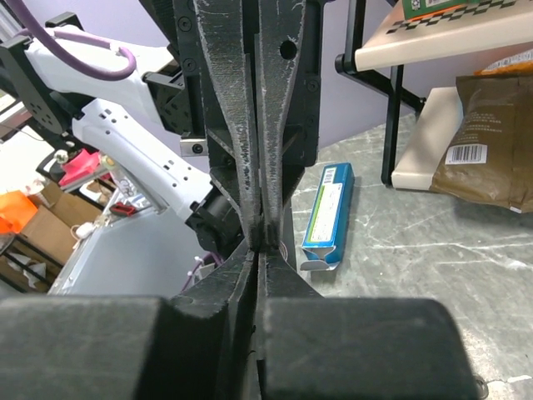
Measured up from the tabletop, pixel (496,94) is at 0.071 meters.
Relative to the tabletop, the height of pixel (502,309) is 0.000 meters.
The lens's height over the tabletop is 0.381 meters.
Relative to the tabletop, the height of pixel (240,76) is 0.344 meters.
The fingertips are 0.284 meters off the tabletop.
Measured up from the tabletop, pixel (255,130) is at 0.329 meters.
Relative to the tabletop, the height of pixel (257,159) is 0.323 meters.
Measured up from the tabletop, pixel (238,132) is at 0.332 meters.
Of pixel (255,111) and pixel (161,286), pixel (255,111) is higher.
